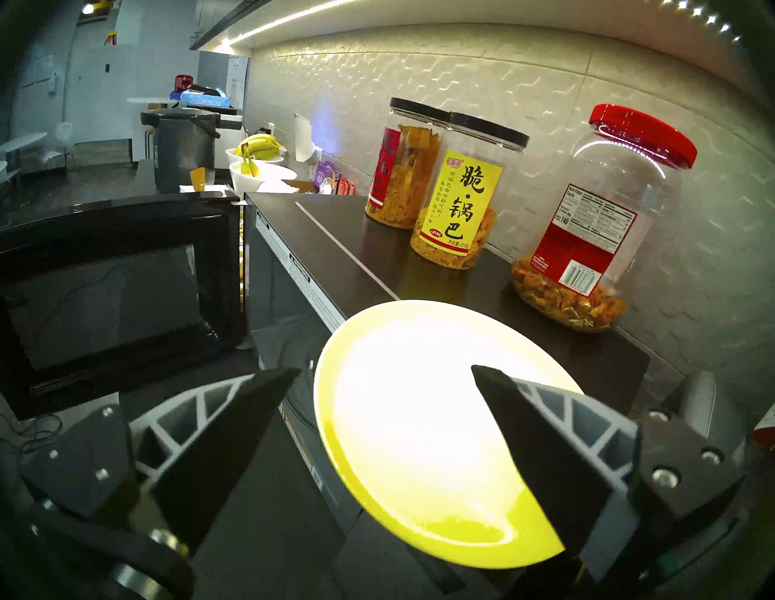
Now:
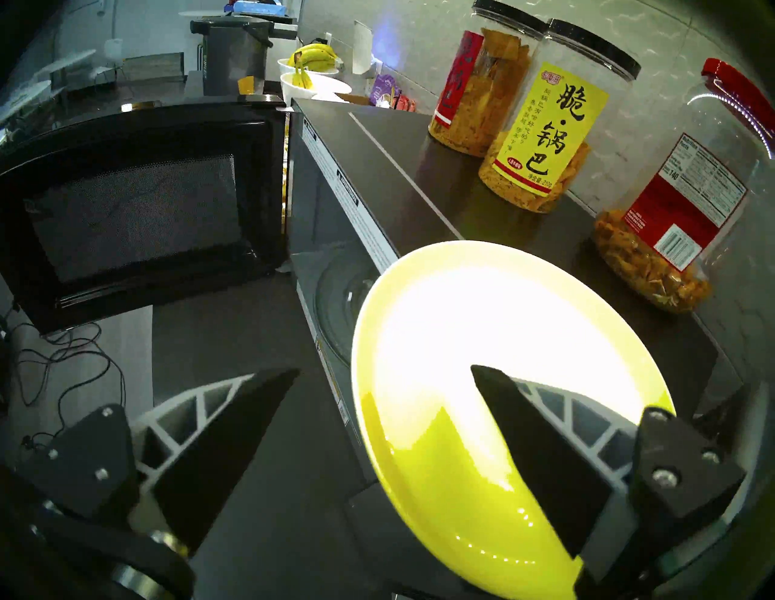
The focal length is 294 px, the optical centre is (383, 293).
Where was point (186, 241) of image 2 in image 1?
[150, 327]
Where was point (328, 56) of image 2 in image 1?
[272, 145]
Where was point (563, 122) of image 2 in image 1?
[468, 196]
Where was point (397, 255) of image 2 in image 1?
[347, 318]
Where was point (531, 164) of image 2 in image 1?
[448, 232]
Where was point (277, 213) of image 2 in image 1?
[236, 294]
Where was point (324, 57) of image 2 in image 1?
[269, 146]
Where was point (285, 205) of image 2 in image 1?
[242, 285]
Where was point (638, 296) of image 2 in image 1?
[556, 324]
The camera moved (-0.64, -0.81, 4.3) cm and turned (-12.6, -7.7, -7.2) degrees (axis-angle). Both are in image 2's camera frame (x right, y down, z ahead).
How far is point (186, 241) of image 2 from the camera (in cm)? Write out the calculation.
Match in image 1: (150, 327)
Lens distortion: too large to triangulate
Depth ≈ 41.7 cm
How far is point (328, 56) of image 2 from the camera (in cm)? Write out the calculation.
Match in image 1: (272, 145)
Lens distortion: too large to triangulate
Depth ≈ 95.9 cm
